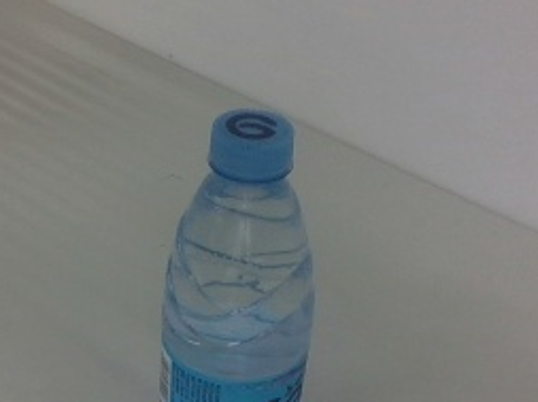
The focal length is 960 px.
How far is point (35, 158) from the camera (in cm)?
63.5
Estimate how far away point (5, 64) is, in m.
0.743
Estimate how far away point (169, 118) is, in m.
0.690
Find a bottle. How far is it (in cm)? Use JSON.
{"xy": [239, 269], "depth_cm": 36.9}
